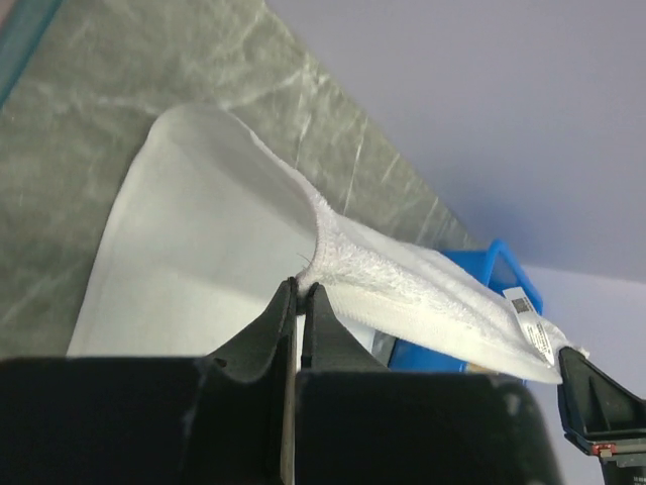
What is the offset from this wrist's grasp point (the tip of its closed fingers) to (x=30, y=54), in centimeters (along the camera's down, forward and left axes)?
(-11.0, 4.1, 13.5)

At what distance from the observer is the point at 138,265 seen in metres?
0.321

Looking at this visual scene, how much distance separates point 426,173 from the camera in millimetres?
618

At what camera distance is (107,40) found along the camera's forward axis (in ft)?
0.922

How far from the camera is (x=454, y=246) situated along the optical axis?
30.26 inches

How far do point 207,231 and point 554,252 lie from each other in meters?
0.685

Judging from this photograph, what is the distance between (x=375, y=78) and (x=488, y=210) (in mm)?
353

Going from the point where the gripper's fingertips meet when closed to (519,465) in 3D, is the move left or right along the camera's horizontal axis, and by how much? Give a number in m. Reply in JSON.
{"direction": "right", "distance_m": 0.020}

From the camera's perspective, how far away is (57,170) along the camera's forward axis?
26.9 centimetres

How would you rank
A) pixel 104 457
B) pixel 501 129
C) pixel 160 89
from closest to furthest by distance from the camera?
pixel 104 457 < pixel 160 89 < pixel 501 129

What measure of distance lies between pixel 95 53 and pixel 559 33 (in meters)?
0.350

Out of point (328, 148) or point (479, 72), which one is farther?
point (328, 148)

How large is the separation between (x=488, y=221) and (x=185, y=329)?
1.898ft

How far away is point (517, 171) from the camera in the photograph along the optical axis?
20.60 inches

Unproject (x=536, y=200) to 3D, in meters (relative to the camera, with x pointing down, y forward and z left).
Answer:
(-0.066, 0.583, -0.320)

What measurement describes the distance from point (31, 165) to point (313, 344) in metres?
0.266

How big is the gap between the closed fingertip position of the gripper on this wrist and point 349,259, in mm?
33

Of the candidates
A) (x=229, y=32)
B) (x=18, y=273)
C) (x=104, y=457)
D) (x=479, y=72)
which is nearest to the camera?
(x=104, y=457)

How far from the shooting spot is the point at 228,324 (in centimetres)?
39.7

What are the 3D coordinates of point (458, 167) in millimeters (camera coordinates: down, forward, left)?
(-112, 567, -197)

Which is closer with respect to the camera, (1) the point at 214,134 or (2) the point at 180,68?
(2) the point at 180,68

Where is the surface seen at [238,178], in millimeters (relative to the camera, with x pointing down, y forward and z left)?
(-63, 376, 79)

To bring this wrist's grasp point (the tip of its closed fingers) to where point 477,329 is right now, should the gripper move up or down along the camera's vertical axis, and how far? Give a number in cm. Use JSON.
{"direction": "down", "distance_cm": 3.9}

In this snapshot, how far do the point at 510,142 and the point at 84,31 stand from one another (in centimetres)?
43.8

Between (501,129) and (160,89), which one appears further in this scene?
(501,129)

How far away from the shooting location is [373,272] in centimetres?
18.7

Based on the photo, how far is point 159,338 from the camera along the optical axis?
34.4 cm
